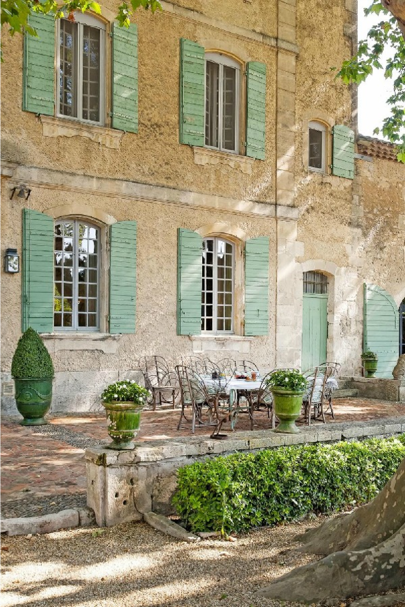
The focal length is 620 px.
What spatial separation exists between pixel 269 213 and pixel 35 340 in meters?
5.40

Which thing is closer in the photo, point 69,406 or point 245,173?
point 69,406

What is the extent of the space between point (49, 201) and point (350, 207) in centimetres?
678

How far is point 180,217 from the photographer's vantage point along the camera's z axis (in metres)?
10.6

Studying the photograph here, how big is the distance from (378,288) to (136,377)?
6.36m

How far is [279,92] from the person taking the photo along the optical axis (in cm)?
1187

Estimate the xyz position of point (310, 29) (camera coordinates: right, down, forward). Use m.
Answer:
(2.19, -5.55, 12.48)

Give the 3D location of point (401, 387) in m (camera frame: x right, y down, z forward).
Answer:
(3.78, 1.59, 11.67)

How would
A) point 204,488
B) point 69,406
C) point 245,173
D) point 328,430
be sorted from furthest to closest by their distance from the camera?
point 245,173
point 69,406
point 328,430
point 204,488

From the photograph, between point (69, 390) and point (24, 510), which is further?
point (69, 390)

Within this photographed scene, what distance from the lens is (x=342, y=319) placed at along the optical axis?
42.6ft

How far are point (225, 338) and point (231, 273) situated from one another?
1.23 metres

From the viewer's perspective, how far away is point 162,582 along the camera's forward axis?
11.9ft

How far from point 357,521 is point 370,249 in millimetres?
10424

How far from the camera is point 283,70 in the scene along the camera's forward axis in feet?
39.3

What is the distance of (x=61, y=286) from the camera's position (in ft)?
31.2

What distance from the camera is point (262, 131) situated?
11.5m

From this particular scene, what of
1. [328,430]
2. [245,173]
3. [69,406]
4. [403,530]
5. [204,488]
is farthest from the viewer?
[245,173]

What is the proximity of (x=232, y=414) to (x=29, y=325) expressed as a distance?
3.30 meters

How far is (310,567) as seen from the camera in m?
3.43

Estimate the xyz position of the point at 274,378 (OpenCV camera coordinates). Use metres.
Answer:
(0.68, 0.71, 5.80)

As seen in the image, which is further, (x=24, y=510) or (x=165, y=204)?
(x=165, y=204)

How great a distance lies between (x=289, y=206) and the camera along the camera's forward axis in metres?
12.0
